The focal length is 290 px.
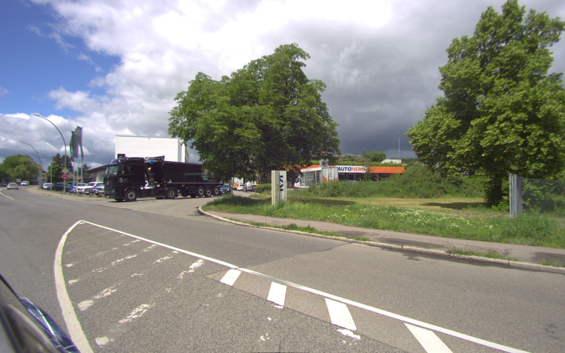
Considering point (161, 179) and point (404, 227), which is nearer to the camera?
point (404, 227)

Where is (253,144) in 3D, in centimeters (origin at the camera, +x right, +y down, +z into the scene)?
(-160, -195, 1878)

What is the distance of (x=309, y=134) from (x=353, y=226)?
8.27 m

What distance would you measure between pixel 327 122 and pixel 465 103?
8.10 m

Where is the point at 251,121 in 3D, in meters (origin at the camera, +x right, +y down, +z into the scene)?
(-1.52, -2.98, 16.58)

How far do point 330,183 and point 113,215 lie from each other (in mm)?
23100

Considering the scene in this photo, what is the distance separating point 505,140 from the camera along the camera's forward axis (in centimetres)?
1495

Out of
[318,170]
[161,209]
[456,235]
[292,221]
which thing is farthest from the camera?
[318,170]

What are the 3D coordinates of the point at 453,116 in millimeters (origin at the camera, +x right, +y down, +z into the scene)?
(10507, -3435, 17644)

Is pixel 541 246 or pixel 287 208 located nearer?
pixel 541 246

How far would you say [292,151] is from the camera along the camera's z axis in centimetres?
1751

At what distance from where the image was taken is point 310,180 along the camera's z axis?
39721 millimetres

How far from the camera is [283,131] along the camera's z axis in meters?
17.9

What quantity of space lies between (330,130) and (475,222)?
12.7 m

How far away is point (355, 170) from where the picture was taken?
179 ft

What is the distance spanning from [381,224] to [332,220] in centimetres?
189

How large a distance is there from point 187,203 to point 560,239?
71.3 feet

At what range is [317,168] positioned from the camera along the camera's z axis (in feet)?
114

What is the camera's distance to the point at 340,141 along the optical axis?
20932 millimetres

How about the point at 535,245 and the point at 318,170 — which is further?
the point at 318,170

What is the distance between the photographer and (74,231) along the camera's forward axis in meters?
9.00

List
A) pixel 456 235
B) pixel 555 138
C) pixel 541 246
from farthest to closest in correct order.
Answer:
pixel 555 138
pixel 456 235
pixel 541 246

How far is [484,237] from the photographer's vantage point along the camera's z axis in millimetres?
8092
